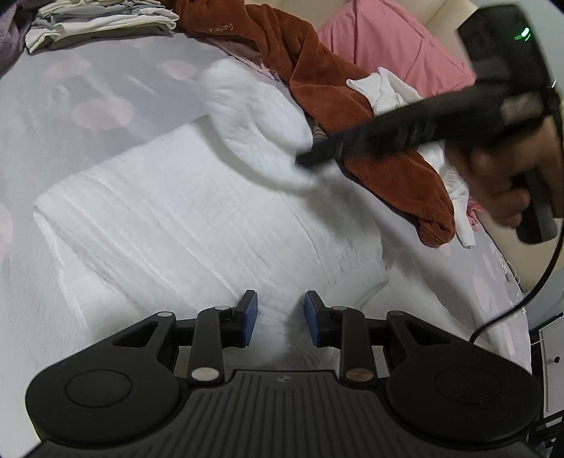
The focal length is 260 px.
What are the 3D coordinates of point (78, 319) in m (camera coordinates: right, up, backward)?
(-0.116, -0.048, -0.103)

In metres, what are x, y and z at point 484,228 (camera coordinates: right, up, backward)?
(0.624, 0.014, -0.640)

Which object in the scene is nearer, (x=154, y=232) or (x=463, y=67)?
(x=154, y=232)

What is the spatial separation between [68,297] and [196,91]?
302 mm

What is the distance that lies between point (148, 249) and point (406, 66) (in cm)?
68.0

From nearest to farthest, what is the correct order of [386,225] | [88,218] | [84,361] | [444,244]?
[84,361] → [88,218] → [386,225] → [444,244]

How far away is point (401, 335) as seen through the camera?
0.073 meters

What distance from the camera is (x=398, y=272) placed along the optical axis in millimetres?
271

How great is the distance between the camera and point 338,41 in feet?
1.769

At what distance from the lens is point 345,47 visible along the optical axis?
1.770 feet

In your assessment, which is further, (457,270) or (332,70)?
(332,70)

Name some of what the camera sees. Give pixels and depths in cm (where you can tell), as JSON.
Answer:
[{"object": "rust-brown fleece robe", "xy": [352, 116], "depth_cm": 35.7}, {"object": "pink pillow", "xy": [387, 46], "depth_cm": 49.7}, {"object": "polka-dot bedsheet", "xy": [105, 92], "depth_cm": 21.6}, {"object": "white garment", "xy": [197, 211]}, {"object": "small crumpled white cloth", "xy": [384, 92], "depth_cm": 46.0}]

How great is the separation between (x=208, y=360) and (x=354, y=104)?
0.413 m

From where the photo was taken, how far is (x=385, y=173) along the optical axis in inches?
13.34

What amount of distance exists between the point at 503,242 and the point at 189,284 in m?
0.886

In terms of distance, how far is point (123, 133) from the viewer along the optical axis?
0.199 meters

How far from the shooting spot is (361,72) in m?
0.475

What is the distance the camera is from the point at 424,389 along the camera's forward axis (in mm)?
49
